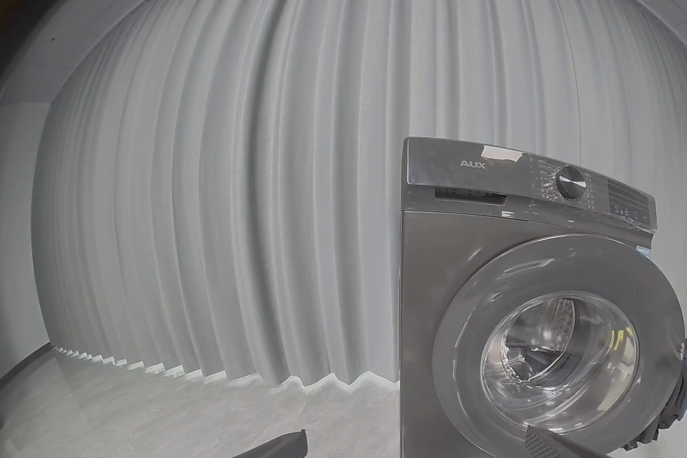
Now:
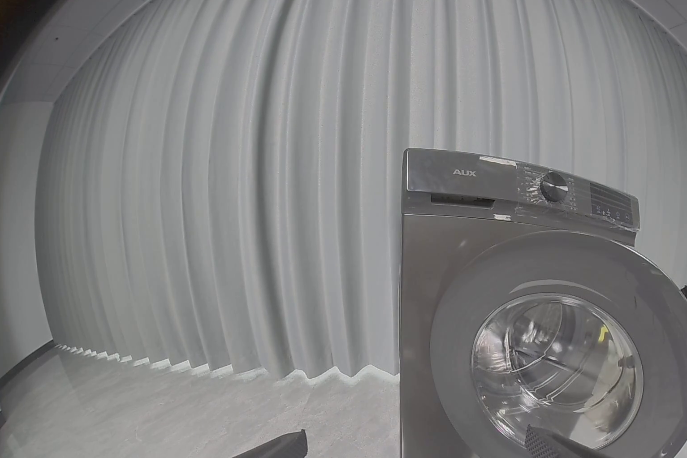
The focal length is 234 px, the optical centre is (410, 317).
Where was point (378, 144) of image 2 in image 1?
[377, 139]
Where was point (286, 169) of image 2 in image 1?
[279, 166]
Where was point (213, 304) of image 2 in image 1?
[206, 308]
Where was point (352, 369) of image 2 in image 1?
[349, 375]
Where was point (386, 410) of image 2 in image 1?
[385, 419]
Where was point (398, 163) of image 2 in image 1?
[398, 157]
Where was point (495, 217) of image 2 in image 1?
[505, 214]
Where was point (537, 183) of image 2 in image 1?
[553, 178]
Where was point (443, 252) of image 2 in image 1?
[448, 254]
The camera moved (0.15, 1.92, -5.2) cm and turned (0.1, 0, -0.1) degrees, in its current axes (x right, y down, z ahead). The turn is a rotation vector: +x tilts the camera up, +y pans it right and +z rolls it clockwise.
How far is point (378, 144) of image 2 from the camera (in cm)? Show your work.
Match in image 1: (377, 139)
Lens distortion: too large to triangulate
Depth ~ 78.9 cm
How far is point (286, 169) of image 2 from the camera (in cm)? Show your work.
Match in image 1: (279, 166)
Lens distortion: too large to triangulate
Depth ~ 76.2 cm
